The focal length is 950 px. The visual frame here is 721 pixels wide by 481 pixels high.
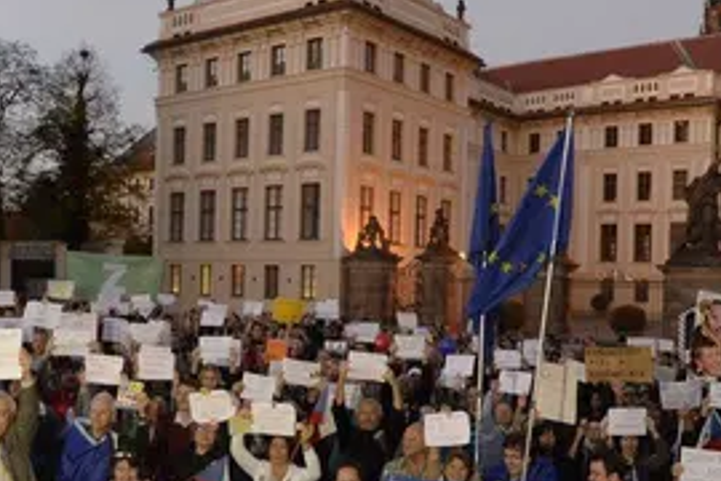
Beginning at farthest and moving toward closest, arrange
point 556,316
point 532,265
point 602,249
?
point 602,249, point 556,316, point 532,265

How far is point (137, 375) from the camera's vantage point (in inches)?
450

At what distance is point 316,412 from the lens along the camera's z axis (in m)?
9.29

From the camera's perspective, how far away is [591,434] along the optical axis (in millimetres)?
9892

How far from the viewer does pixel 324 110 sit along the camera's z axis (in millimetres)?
42777

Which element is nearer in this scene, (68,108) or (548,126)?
(68,108)

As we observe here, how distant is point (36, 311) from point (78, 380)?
2.75 metres

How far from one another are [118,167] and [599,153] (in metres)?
27.7

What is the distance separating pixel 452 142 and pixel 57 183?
65.7ft

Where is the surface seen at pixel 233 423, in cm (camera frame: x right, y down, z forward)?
(-109, 157, 803)

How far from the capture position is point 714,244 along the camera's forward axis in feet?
79.7

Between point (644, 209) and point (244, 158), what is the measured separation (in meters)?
23.8

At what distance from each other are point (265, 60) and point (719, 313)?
34.0 metres

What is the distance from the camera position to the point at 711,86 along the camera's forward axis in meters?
53.4

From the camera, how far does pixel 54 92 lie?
47711 mm

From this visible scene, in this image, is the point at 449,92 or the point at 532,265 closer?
the point at 532,265

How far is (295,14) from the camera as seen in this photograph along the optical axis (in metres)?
43.2

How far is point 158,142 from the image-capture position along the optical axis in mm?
49541

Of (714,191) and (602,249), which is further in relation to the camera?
(602,249)

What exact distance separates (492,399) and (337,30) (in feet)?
110

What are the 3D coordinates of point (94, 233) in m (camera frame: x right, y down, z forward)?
(-13.70, -0.30, 49.04)

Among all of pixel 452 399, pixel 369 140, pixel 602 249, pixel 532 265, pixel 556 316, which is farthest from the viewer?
pixel 602 249

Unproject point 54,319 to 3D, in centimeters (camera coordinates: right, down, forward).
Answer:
(-474, 123, 1467)
